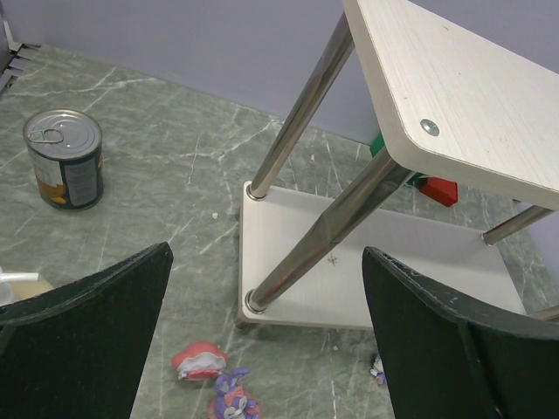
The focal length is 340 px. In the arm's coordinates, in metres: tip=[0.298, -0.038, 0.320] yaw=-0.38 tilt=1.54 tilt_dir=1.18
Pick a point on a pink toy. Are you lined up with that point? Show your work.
Pink toy: pixel (201, 361)
Spot straight below the gripper: (165, 382)
Error right in the image ≈ 0.025 m
Error up in the image ≈ 0.012 m
Image right, in the arm's axes = (cos(yaw), sin(yaw)) = (cos(-0.38), sin(-0.38)) = (0.929, -0.371)
Image up, in the arm's axes = (-sin(yaw), cos(yaw)) = (0.371, 0.929)
Move = error right * image right + error up * image up = 0.025 * (0.929, -0.371) + 0.012 * (0.371, 0.929) = (0.028, 0.002) m
New position = tip + move = (0.298, -0.038) + (0.028, 0.002) = (0.326, -0.036) m
Distance to move = sqrt(0.028^2 + 0.002^2) = 0.028 m
Lined up (within 0.02 m)? 0.028 >= 0.02, so no
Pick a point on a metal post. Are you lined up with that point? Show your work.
Metal post: pixel (338, 48)
Spot straight below the gripper: (165, 382)
Error right in the image ≈ 0.058 m
Error up in the image ≈ 0.217 m
Image right, in the arm's axes = (cos(yaw), sin(yaw)) = (cos(-0.38), sin(-0.38)) = (0.929, -0.371)
Image up, in the arm's axes = (-sin(yaw), cos(yaw)) = (0.371, 0.929)
Move = error right * image right + error up * image up = 0.058 * (0.929, -0.371) + 0.217 * (0.371, 0.929) = (0.134, 0.180) m
New position = tip + move = (0.298, -0.038) + (0.134, 0.180) = (0.432, 0.142) m
Distance to move = sqrt(0.134^2 + 0.180^2) = 0.224 m
Lined up (within 0.02 m)? 0.224 >= 0.02, so no
